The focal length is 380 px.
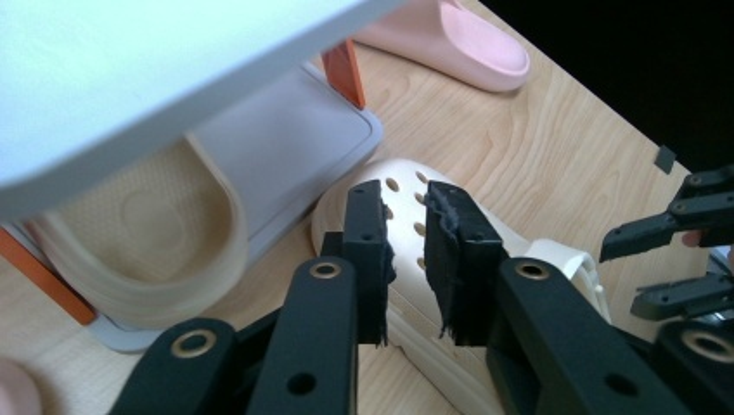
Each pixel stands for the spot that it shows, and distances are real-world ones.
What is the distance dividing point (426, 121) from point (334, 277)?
0.996ft

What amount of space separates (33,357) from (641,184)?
53.0cm

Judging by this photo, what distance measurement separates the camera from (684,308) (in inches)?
7.53

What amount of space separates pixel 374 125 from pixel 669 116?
50.8 centimetres

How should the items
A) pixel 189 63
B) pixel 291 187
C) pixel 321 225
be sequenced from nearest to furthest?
pixel 189 63 → pixel 321 225 → pixel 291 187

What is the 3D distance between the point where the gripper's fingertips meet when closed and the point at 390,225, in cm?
9.8

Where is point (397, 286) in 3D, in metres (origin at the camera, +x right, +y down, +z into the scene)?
(0.017, 0.044, 0.212)

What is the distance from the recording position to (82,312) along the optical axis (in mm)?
184

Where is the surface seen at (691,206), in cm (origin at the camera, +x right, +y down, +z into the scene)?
(18.6, -0.1, 21.4)

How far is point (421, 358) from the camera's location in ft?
0.754

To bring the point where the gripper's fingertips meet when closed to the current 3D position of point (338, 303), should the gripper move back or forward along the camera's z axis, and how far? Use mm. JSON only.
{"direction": "back", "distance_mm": 47}

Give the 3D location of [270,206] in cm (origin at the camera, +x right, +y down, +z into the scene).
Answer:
(-6.5, -0.1, 25.3)

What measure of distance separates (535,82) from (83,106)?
18.44 inches

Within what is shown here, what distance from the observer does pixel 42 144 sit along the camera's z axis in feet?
0.218

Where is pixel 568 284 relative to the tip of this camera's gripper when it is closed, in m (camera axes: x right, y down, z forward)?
(0.027, 0.012, -0.043)

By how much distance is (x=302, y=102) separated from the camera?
30.3 cm

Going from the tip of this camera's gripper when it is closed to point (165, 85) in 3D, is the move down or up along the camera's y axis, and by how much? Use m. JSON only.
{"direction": "up", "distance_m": 0.028}

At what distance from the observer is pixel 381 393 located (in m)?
0.228

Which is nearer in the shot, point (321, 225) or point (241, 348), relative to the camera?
point (241, 348)

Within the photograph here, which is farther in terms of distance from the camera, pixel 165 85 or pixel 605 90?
pixel 605 90

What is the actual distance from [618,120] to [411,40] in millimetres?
290

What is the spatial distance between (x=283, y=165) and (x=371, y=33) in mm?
178

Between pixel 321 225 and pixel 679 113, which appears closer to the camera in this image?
pixel 321 225

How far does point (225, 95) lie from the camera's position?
0.092 metres

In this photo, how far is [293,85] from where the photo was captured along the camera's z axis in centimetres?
30.9

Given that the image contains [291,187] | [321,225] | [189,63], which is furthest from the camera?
[291,187]

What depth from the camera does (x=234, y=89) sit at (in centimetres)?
9.3
